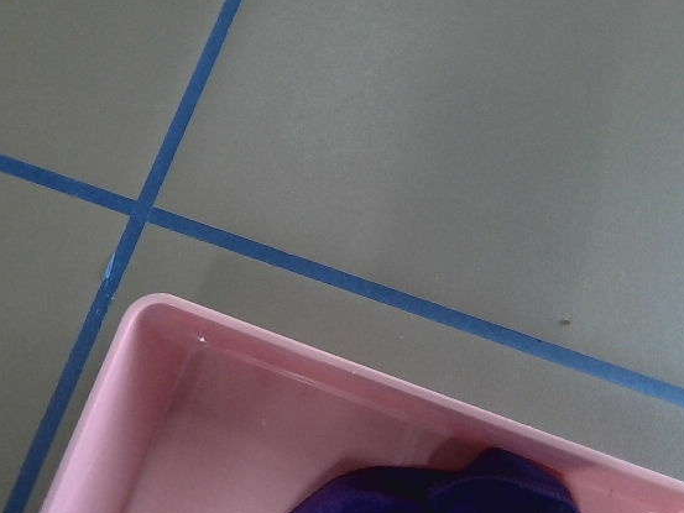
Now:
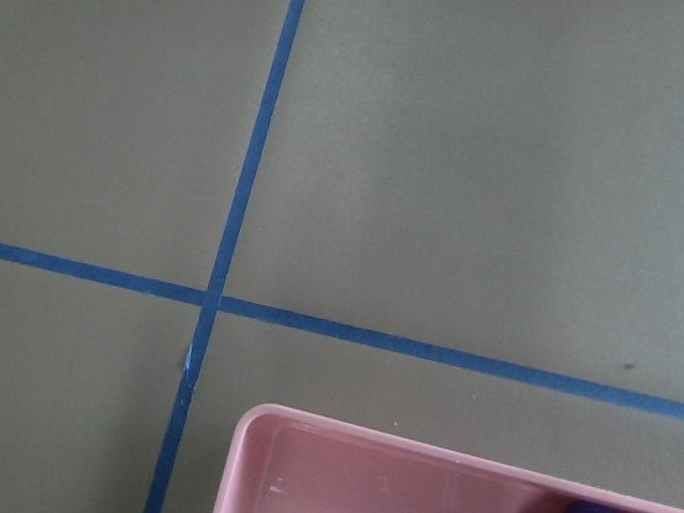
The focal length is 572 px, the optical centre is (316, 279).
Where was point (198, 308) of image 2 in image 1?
[126, 217]
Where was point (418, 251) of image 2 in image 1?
[363, 184]
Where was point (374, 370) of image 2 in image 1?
[302, 299]
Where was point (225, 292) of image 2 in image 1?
[157, 204]
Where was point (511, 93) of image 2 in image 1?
[479, 34]
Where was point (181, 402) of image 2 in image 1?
[96, 310]
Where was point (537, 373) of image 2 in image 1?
[469, 320]
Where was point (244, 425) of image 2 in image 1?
[133, 313]
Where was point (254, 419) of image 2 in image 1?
[145, 307]
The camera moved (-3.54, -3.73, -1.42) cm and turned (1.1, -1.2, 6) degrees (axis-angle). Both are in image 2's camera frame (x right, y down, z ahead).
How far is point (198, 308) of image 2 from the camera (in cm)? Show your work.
In image 1: (126, 217)
Lens distortion: small
Without the rotation = (126, 217) rotated by (-1.1, 1.2, -6) degrees = (135, 248)
Parallax in x = 135 - 198 = -63 px
Pixels from centre = 135 - 316 = -181 px
Depth = (focal length * move right - pixels from centre * move ahead) / parallax = (572 * (-3.54) - (-181) * (-1.42)) / (-63) = (-2024.88 - 257.02) / (-63) = -2281.9 / (-63) = 36.2 cm
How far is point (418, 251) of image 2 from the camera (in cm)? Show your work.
In image 1: (363, 184)
Lens distortion: small
Without the rotation = (363, 184) rotated by (-1.1, 1.2, -6) degrees = (365, 190)
Parallax in y = 190 - 251 = -61 px
Pixels from centre = 190 - 279 = -89 px
Depth = (focal length * move down - pixels from centre * move ahead) / parallax = (572 * (-3.73) - (-89) * (-1.42)) / (-61) = (-2133.56 - 126.38) / (-61) = -2259.94 / (-61) = 37.0 cm
